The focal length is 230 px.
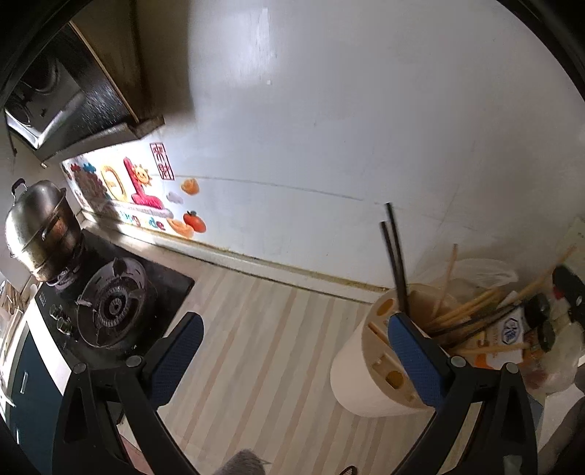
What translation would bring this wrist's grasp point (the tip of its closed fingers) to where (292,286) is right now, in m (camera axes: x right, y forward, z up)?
(-0.006, 0.348, -0.047)

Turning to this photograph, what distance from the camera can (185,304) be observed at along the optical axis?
44.4 centimetres

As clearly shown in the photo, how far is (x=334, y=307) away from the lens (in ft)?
1.445

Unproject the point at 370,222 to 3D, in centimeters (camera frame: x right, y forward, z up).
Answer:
(10.9, 31.1, 3.8)

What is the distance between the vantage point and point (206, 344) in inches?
15.25

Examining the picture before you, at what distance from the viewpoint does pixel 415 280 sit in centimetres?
36.3

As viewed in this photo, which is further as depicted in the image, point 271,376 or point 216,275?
point 216,275

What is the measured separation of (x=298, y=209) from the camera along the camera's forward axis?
337mm

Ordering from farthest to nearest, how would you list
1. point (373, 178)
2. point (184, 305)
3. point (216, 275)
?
point (216, 275) → point (184, 305) → point (373, 178)

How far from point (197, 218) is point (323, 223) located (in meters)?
0.265

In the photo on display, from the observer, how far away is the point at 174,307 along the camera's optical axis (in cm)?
43.4

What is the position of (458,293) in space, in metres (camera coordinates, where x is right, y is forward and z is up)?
(0.264, 0.287, -0.073)

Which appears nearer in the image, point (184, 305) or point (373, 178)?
point (373, 178)

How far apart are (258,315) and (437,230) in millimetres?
356

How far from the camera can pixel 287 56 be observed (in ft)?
0.570

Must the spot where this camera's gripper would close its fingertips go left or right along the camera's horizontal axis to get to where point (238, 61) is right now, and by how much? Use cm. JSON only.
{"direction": "left", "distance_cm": 6.5}

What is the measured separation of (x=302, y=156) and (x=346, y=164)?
56 millimetres

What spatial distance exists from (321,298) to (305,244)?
0.431 feet

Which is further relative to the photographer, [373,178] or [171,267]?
[171,267]

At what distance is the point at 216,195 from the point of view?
368 millimetres

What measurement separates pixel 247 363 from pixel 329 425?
0.615 feet

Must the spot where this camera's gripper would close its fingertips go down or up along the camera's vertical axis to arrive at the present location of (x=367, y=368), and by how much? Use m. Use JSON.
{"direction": "down", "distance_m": 0.074}

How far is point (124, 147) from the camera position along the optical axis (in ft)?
1.099

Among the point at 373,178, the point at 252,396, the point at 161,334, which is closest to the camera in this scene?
the point at 373,178

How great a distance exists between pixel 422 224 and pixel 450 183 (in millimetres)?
76

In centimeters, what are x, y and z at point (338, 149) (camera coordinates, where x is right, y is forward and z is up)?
(5.2, 24.6, 11.8)

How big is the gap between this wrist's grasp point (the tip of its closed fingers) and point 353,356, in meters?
0.132
